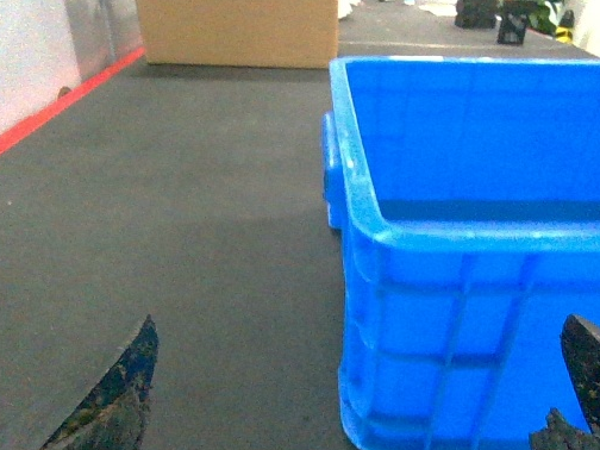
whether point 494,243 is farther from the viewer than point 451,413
no
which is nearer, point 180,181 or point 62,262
Closer: point 62,262
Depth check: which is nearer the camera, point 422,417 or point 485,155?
Point 422,417 is in front.
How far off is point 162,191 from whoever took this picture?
Maybe 0.61 m.
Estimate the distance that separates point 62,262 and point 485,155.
Estimated: 0.45 m.
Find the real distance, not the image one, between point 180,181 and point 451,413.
My estimate is 0.47 m.
